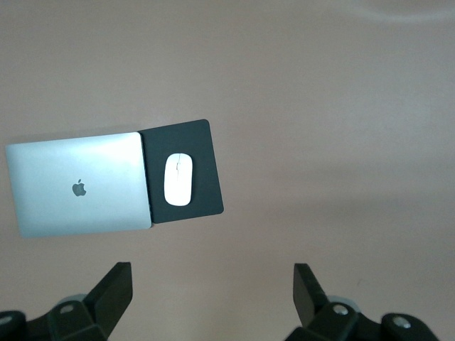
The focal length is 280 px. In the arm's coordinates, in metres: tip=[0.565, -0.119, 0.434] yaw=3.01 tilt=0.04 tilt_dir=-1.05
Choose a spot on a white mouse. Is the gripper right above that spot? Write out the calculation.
White mouse: at (179, 163)
Going straight down, the gripper lands at: (230, 190)
Gap right in the image ≈ -0.107 m
Gap up in the image ≈ 0.061 m
Image right, in the arm's axes = (cos(yaw), sin(yaw)) = (cos(3.01), sin(3.01)) = (-0.991, 0.131)
Image up, in the arm's axes = (-sin(yaw), cos(yaw)) = (-0.131, -0.991)
Move = gap right × image right + gap up × image up = -0.107 × (-0.991, 0.131) + 0.061 × (-0.131, -0.991) = (0.098, -0.074) m
New position = tip + move = (0.565, -0.119) + (0.098, -0.074) = (0.663, -0.193) m
Length of the move = √(0.098² + (-0.074)²) = 0.123 m
Lined up (within 0.02 m)? 0.123 ≥ 0.02, so no
